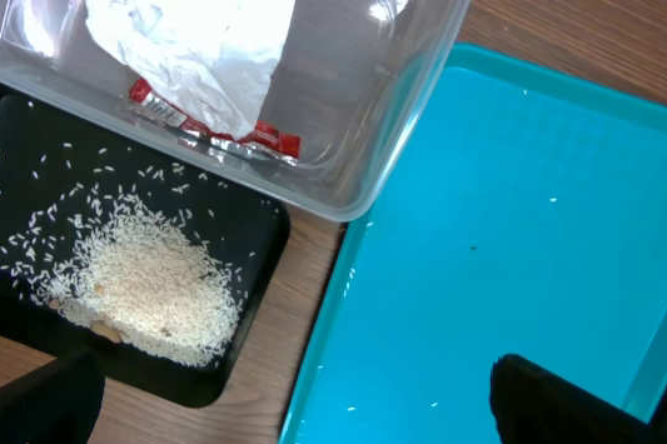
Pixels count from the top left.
Question: How far to the left or right of where the gripper is pointing is the red wrapper in mm?
Answer: left 23 mm

Question: How far to the left or right of where the gripper is pointing is the black tray seen at (31, 129) in mm?
Answer: left 217 mm

Question: How far to the left or right of where the gripper is pointing is the teal tray seen at (521, 244) in mm?
Answer: right 187 mm

Question: How far ahead of your fingertips is the black tray seen at (31, 129), counting only the way the gripper faces in mm?
Answer: roughly 258 mm

Question: How far is the teal tray seen at (521, 244) beyond where the jaws currently end, along the gripper axis in mm?
Answer: roughly 228 mm

